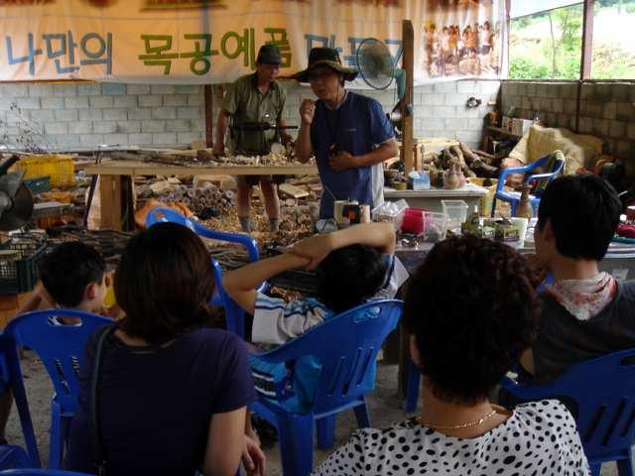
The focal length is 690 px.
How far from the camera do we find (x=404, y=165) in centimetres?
566

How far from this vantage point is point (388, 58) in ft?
16.3

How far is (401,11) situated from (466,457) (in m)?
9.23

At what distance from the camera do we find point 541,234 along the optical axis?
2.06 m

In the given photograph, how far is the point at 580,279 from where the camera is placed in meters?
2.01

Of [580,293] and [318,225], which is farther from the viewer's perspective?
[318,225]

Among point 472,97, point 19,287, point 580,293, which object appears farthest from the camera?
point 472,97

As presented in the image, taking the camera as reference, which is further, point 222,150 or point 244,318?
point 222,150

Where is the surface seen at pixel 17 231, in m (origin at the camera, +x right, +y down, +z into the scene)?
(-2.18, -0.05, 5.00)

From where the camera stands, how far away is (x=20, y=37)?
913 cm

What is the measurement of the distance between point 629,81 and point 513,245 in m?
5.13

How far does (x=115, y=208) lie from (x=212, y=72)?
336 centimetres

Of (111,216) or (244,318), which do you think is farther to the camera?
(111,216)

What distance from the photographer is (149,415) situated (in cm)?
154

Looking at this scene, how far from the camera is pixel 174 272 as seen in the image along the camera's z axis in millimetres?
1548

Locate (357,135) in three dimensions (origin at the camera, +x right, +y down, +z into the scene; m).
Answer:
(0.24, -0.62, 4.14)

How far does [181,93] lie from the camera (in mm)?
10297

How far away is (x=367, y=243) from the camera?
8.18ft

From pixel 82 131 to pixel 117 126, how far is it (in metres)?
0.51

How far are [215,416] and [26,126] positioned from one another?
9.62 meters

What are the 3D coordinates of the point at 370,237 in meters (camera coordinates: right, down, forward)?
(0.20, 0.00, 2.53)

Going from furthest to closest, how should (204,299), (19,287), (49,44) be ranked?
(49,44) → (19,287) → (204,299)

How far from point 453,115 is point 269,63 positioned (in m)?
5.58
